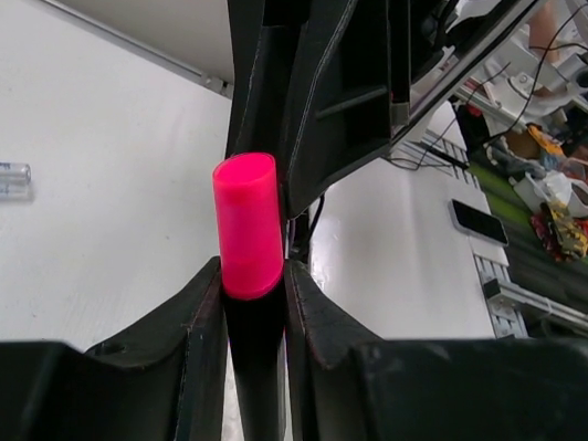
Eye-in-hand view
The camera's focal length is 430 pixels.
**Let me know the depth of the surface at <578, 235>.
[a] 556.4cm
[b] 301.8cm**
[b]

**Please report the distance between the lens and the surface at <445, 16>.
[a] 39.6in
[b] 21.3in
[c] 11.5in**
[c]

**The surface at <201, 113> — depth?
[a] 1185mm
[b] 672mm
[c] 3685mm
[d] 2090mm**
[b]

